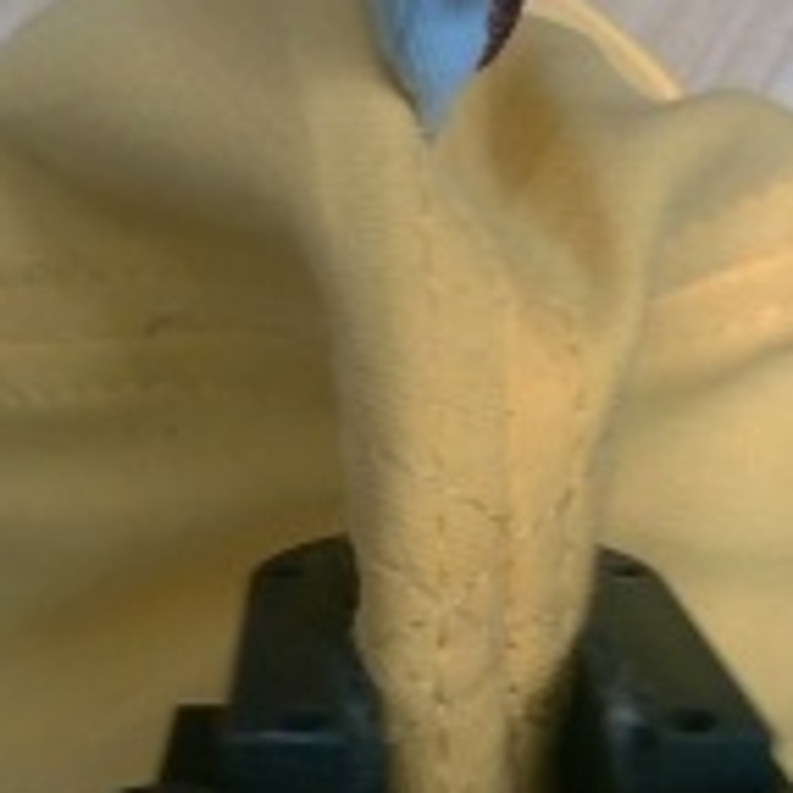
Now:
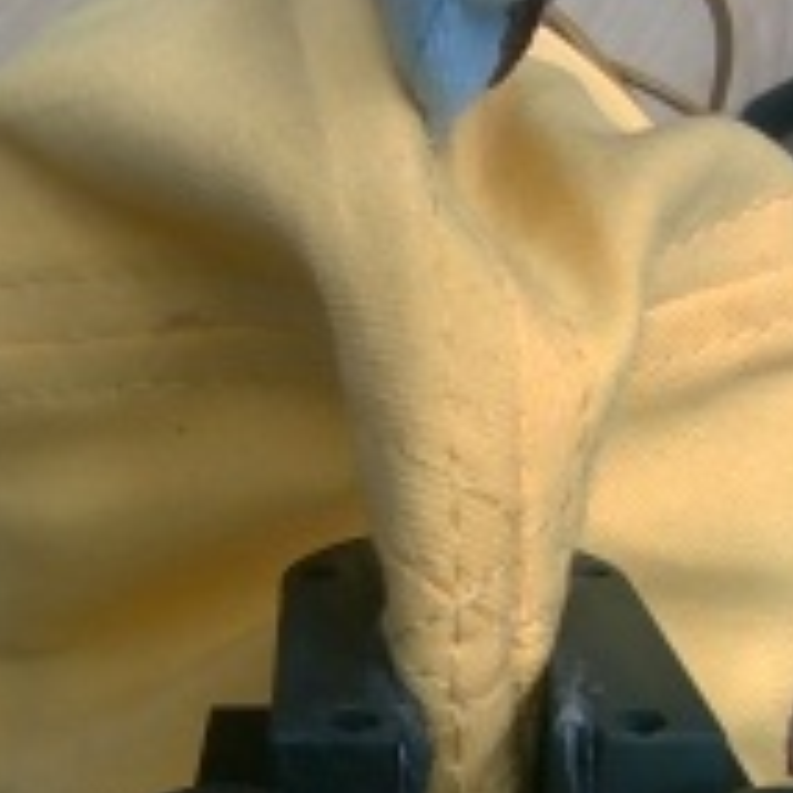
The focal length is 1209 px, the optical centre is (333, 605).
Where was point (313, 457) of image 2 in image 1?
moved
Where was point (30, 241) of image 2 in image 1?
moved
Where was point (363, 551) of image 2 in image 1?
moved
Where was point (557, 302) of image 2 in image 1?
moved
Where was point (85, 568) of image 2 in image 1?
moved
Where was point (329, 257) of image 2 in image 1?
moved
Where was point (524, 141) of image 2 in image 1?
moved
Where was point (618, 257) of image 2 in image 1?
moved
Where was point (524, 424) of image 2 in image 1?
moved
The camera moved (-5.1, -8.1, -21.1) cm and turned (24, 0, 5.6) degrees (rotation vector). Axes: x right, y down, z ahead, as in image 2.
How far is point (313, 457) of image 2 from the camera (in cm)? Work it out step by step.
Same point in image 1: it moved, so can't triangulate
Estimated depth ≈ 13.4 cm
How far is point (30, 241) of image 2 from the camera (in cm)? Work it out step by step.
Same point in image 1: it moved, so can't triangulate
Estimated depth ≈ 12.5 cm
